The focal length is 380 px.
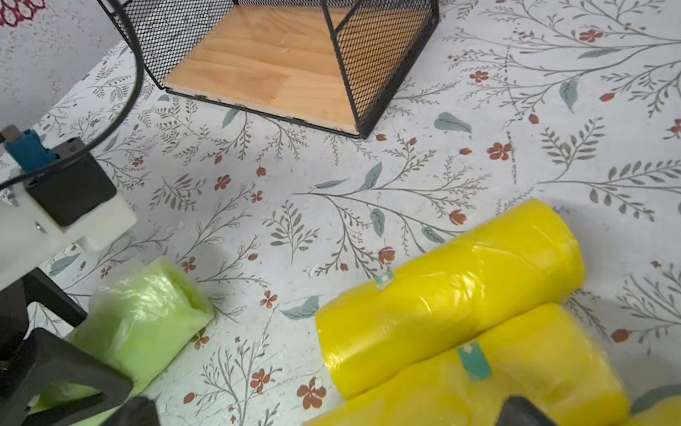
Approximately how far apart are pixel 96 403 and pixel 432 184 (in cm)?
24.9

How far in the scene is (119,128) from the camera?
46.0 centimetres

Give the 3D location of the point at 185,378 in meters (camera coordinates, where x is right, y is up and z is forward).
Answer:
(-0.106, -0.105, 0.255)

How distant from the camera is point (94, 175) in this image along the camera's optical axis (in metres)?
0.182

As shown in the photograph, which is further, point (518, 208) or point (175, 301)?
point (175, 301)

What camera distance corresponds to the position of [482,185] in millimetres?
272

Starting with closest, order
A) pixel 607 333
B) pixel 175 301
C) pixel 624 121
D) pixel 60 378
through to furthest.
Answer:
pixel 60 378, pixel 607 333, pixel 175 301, pixel 624 121

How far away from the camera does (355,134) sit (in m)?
0.337

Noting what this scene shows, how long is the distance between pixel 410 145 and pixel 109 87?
0.469m

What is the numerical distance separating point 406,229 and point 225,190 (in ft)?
0.572

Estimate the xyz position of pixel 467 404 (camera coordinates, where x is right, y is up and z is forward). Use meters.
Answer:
(0.051, -0.072, 0.158)

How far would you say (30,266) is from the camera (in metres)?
0.167

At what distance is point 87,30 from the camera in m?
0.638

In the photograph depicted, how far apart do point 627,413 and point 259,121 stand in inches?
13.70

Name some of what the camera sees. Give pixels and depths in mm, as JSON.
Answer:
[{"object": "yellow rolls", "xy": [452, 282], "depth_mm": 191}, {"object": "shelf", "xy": [276, 67], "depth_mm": 406}]

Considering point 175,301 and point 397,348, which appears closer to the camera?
point 397,348

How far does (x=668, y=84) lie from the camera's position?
0.901 feet

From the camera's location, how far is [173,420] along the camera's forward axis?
24.2 centimetres
